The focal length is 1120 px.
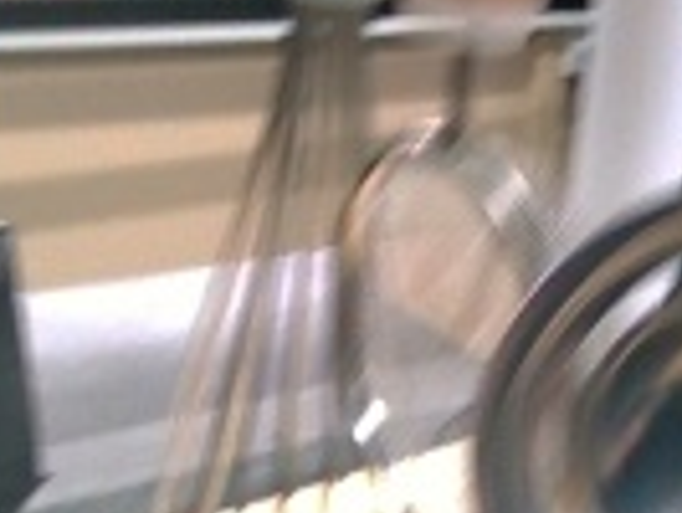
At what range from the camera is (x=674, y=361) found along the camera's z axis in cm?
14.6

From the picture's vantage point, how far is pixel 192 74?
64.89 inches

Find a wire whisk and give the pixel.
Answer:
(294, 274)

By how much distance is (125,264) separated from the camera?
1695mm

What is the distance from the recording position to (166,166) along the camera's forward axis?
1.679 meters

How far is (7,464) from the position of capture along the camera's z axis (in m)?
0.096

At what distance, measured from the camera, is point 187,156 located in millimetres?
1689

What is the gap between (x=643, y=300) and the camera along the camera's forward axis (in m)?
0.145

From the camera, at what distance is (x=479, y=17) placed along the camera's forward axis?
6.92 inches
